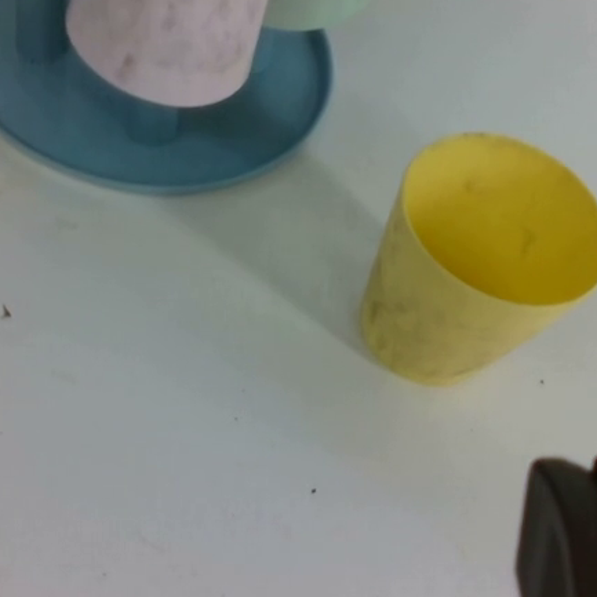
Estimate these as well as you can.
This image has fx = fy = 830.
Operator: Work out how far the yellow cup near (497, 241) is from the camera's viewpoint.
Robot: I'd estimate 34.1 centimeters.
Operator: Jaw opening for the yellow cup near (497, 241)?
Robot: Something like 10.0 centimeters.
